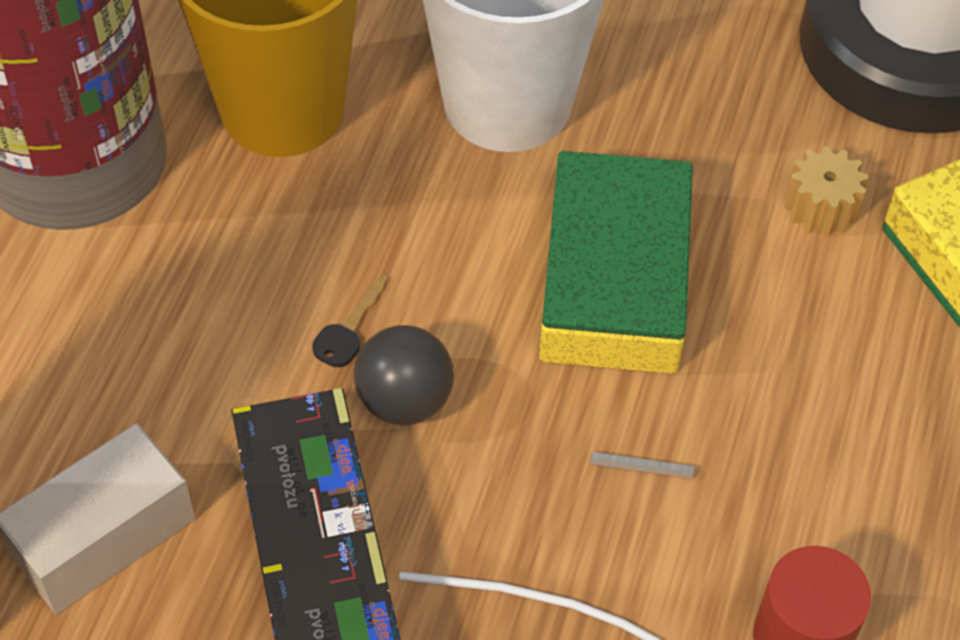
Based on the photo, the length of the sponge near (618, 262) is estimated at 99 millimetres.
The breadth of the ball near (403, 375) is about 42 millimetres.
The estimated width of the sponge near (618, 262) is 61 millimetres.
